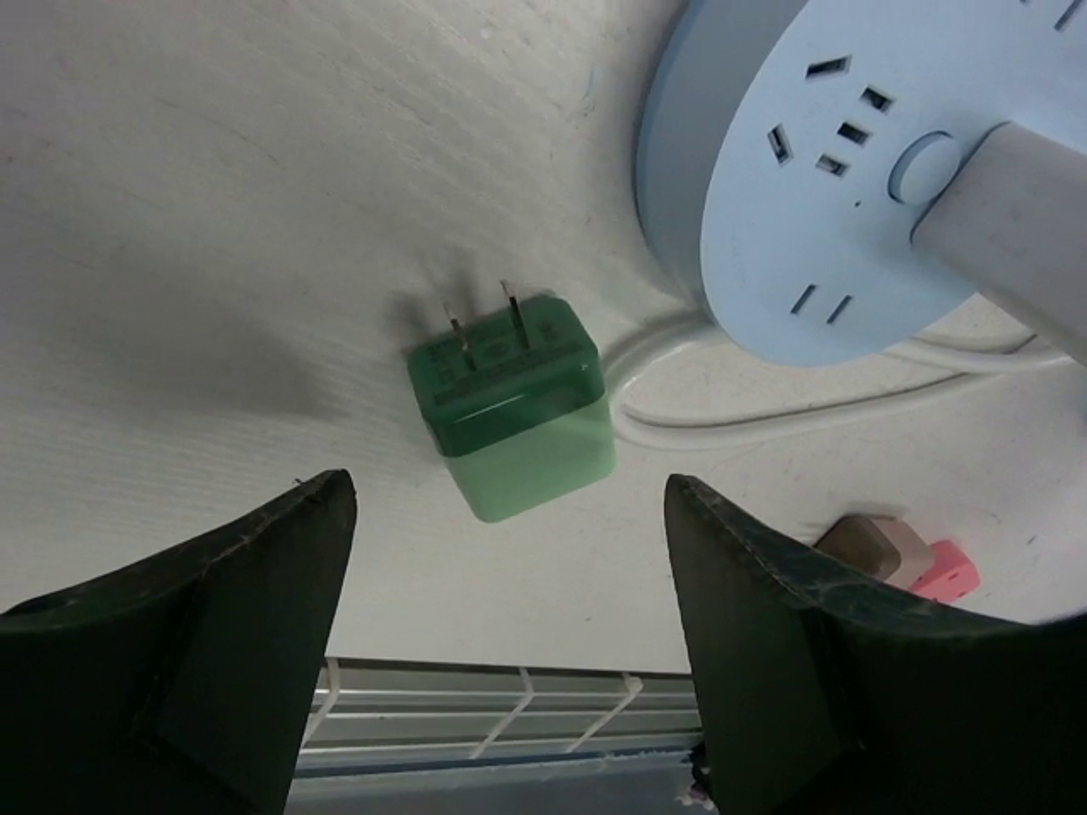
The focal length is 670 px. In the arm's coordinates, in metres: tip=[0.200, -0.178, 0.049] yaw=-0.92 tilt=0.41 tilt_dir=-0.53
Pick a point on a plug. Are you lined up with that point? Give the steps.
Plug: at (512, 394)
Where the gripper would land: (496, 467)
Error right in the picture ≈ 0.005 m
Error up in the picture ≈ 0.020 m
Picture right, in the arm's axes = (cos(yaw), sin(yaw)) = (cos(-0.92), sin(-0.92)) = (0.606, -0.796)
Picture up, in the arm's axes = (-sin(yaw), cos(yaw)) = (0.796, 0.606)
Move = error right · picture right + error up · picture up = 0.005 · (0.606, -0.796) + 0.020 · (0.796, 0.606) = (0.019, 0.008) m
Goal = tip + move = (0.200, -0.178) + (0.019, 0.008) = (0.219, -0.170) m
Distance to move = √(0.019² + 0.008²) = 0.021 m
Lined up (within 0.02 m)? 0.021 ≥ 0.02, so no
